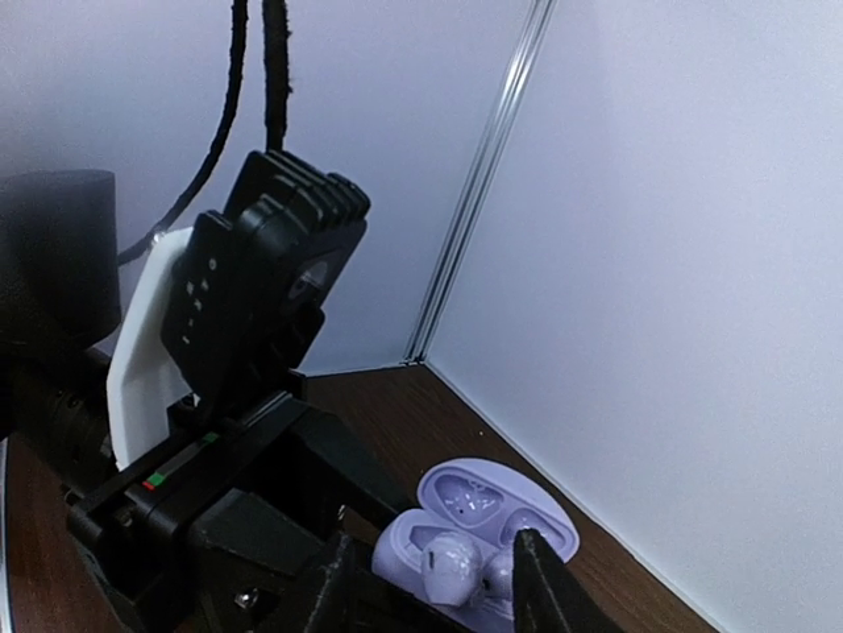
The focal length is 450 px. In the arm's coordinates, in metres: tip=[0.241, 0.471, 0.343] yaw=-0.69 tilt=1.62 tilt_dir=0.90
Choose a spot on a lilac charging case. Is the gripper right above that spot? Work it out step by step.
Lilac charging case: at (481, 500)
Spot straight below the gripper: (435, 553)
Error right in the image: about 0.013 m
Error up in the image: about 0.019 m
Image right, in the arm's axes = (cos(yaw), sin(yaw)) = (cos(-0.69), sin(-0.69)) = (0.771, -0.637)
Image up, in the arm's axes = (-sin(yaw), cos(yaw)) = (0.637, 0.771)
Move = error right * image right + error up * image up = 0.013 * (0.771, -0.637) + 0.019 * (0.637, 0.771) = (0.022, 0.006) m
Goal = tip + move = (0.241, 0.471) + (0.022, 0.006) = (0.263, 0.477) m
Length of the move = sqrt(0.022^2 + 0.006^2) = 0.023 m
Lined up (within 0.02 m)? 0.023 >= 0.02, so no
